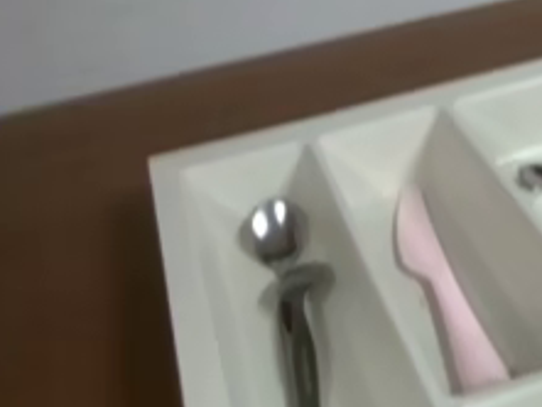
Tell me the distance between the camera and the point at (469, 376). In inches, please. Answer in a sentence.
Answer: Looking through the camera, the point at (469, 376) is about 14.0 inches away.
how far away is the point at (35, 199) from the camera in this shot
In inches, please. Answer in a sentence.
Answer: In camera coordinates, the point at (35, 199) has a depth of 21.5 inches.
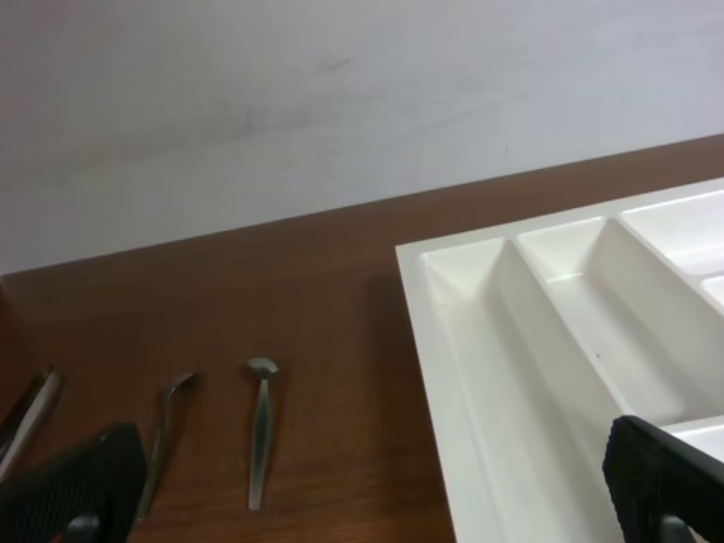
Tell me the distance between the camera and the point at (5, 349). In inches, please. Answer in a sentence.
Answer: Looking through the camera, the point at (5, 349) is about 20.1 inches away.
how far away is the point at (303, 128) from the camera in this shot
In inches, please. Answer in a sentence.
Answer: In camera coordinates, the point at (303, 128) has a depth of 22.8 inches.
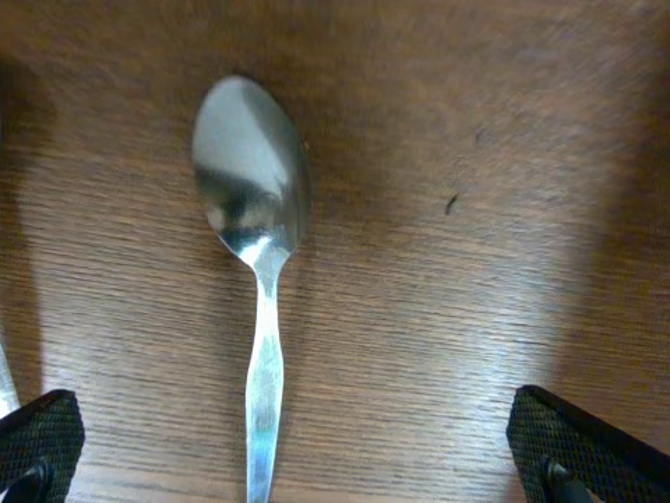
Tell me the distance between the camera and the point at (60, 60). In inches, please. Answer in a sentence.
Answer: Looking through the camera, the point at (60, 60) is about 3.9 inches away.
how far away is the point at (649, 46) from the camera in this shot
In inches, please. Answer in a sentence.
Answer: In camera coordinates, the point at (649, 46) has a depth of 4.1 inches.
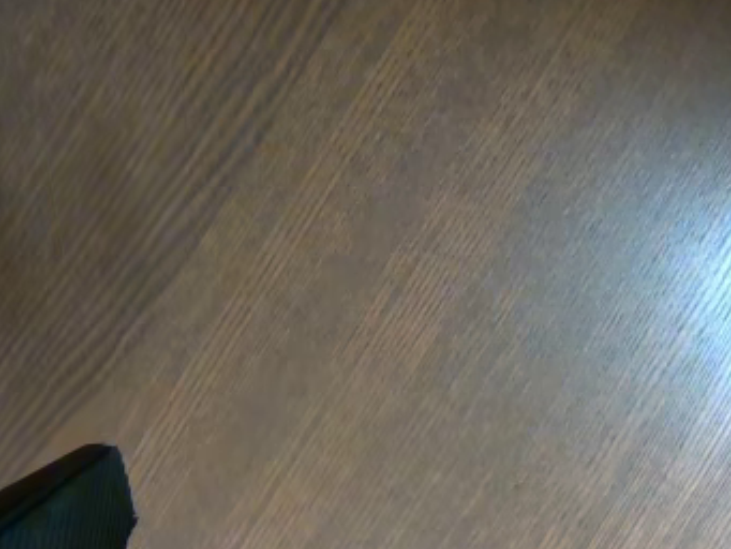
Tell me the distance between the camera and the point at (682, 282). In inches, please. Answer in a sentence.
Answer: Looking through the camera, the point at (682, 282) is about 10.9 inches away.
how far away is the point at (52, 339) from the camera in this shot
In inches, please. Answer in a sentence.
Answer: In camera coordinates, the point at (52, 339) has a depth of 11.5 inches.
